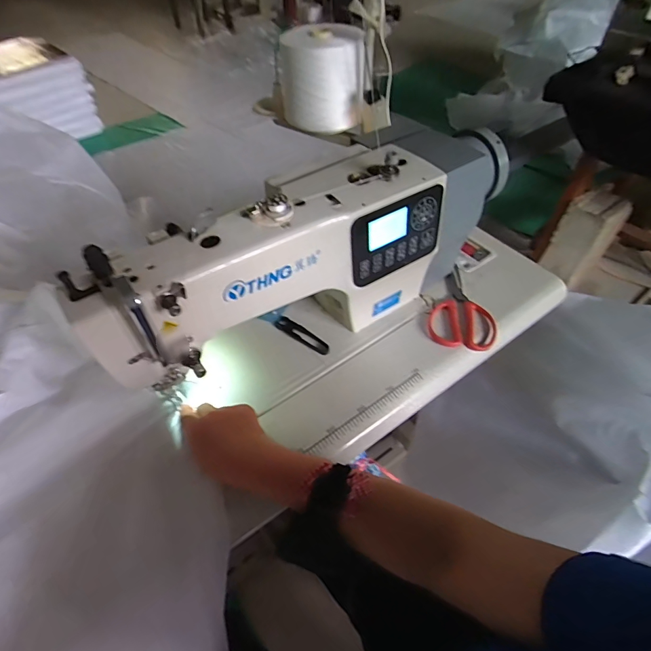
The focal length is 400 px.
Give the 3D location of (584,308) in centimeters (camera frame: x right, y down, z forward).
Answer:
(52.9, -3.4, 82.0)

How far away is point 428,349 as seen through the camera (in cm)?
60.4

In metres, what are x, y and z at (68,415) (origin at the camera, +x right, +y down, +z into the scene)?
(-0.308, 0.108, 0.482)

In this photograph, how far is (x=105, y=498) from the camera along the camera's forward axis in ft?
1.509

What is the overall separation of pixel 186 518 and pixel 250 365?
22.7cm

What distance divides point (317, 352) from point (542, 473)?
53.7 centimetres

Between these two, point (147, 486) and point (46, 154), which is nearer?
point (147, 486)

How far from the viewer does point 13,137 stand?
1.252m

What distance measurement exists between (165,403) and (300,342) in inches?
8.27

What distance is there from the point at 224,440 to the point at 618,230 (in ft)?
5.319

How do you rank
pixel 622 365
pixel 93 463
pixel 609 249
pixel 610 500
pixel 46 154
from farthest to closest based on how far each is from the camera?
pixel 609 249 > pixel 46 154 > pixel 622 365 > pixel 610 500 > pixel 93 463

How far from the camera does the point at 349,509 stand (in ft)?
1.315

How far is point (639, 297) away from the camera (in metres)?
1.553

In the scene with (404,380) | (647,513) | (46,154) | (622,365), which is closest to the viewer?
(404,380)

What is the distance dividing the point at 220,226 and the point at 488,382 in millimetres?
627

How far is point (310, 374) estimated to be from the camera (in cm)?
58.7

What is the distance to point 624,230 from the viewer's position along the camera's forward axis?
146.0 cm

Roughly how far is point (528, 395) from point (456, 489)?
30.6 cm

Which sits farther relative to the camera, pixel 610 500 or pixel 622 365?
pixel 622 365

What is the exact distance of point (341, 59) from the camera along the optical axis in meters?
0.738

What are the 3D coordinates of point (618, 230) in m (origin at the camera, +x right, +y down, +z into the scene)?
(1.067, -0.344, 1.459)

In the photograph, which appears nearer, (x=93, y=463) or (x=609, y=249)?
(x=93, y=463)

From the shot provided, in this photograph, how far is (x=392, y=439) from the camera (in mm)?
1258
